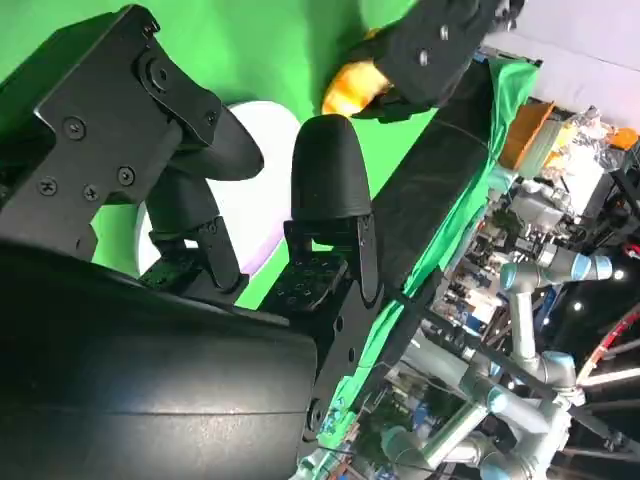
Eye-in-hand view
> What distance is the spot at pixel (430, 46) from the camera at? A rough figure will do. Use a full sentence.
In this image, the depth of the spot at pixel (430, 46) is roughly 28 centimetres.
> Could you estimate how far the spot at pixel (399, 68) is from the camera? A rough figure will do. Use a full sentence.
The spot at pixel (399, 68) is at a depth of 28 centimetres.
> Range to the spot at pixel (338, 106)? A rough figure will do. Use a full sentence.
The estimated depth of the spot at pixel (338, 106) from the camera is 37 centimetres.
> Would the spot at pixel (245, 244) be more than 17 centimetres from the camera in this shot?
yes
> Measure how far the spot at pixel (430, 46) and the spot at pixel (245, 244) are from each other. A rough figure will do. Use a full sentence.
The straight-line distance between the spot at pixel (430, 46) and the spot at pixel (245, 244) is 26 centimetres.
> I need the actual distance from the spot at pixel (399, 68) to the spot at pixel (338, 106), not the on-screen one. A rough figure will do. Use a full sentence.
The distance of the spot at pixel (399, 68) from the spot at pixel (338, 106) is about 10 centimetres.
